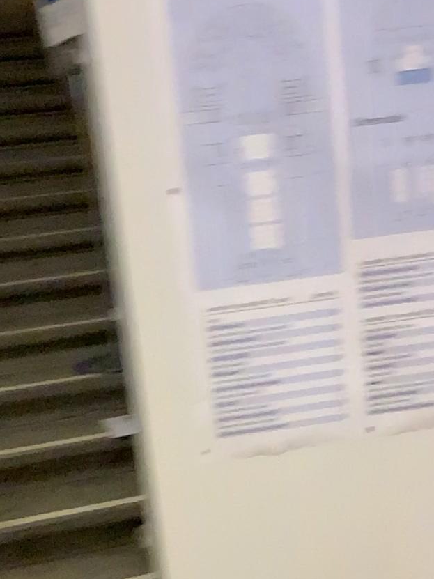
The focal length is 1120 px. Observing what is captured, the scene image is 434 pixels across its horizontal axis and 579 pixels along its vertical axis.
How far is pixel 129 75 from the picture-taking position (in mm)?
2700

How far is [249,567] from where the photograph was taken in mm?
2902

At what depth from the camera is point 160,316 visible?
2751 mm

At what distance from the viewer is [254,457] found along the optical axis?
112 inches

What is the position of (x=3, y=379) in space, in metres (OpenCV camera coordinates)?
(-0.81, 0.34, 4.23)

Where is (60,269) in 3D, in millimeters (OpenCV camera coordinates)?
(-667, -83, 4834)

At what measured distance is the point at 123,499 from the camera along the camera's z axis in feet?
11.8

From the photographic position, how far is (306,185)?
280 cm

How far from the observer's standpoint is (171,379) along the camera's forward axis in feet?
9.10

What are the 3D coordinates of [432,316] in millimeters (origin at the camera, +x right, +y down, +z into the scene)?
(560, 70, 2909)

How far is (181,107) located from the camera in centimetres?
273

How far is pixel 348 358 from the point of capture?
2.88 metres
